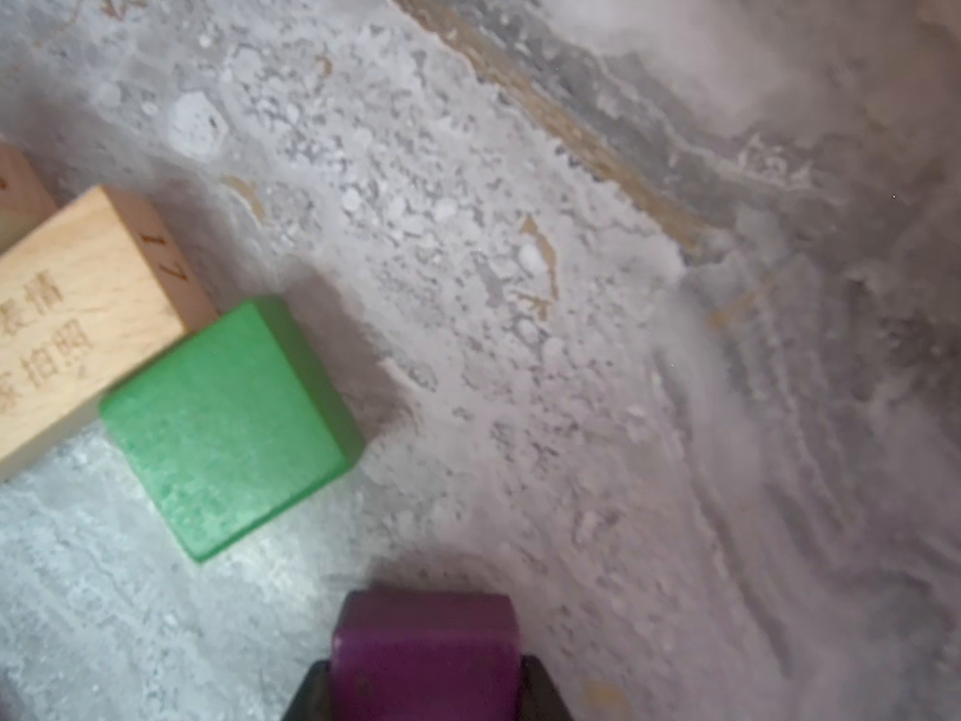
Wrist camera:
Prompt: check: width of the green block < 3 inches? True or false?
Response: True

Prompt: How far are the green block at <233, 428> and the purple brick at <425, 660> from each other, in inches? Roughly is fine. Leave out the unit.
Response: 2

